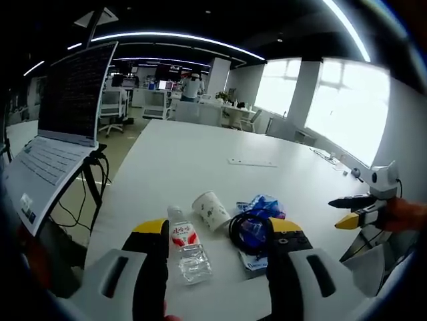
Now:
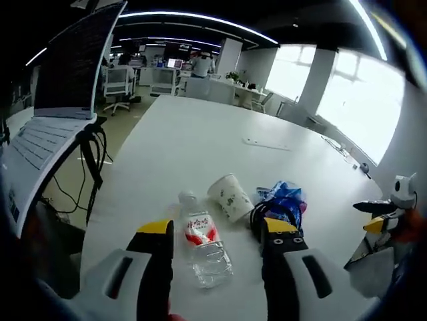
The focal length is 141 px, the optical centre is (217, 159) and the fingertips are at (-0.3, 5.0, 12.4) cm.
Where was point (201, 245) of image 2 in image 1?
[184, 246]
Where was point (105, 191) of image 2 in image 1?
[105, 207]
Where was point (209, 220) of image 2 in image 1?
[191, 227]
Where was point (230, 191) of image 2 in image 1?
[209, 205]
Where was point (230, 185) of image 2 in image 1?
[209, 200]
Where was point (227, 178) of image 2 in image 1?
[207, 195]
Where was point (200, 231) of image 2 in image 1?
[183, 236]
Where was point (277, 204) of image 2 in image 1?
[254, 216]
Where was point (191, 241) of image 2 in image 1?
[176, 243]
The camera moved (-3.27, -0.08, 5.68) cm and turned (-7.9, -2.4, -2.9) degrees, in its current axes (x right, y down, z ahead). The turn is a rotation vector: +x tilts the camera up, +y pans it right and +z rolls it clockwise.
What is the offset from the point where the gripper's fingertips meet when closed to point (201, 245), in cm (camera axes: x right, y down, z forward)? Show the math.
Match in image 1: (184, 246)
Lens distortion: too large to triangulate
Depth by eye: about 16.5 cm
Right of the camera: about -2.2 cm
Down from the camera: about 11.7 cm
From the fingertips = (right, down, depth) - fingertips = (-2.2, 11.7, 16.5) - (-0.3, 5.0, 12.4) = (-1.9, 6.7, 4.1) cm
Is that point where the fingertips would close? no
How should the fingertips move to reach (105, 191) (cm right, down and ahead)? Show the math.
Match in image 1: (105, 207)
Lens distortion: too large to triangulate
Depth by eye: about 22.8 cm
Right of the camera: about -24.5 cm
Down from the camera: about 7.1 cm
From the fingertips = (right, down, depth) - fingertips = (-24.5, 7.1, 22.8) - (-0.3, 5.0, 12.4) = (-24.2, 2.1, 10.4) cm
Is that point where the fingertips would close? no
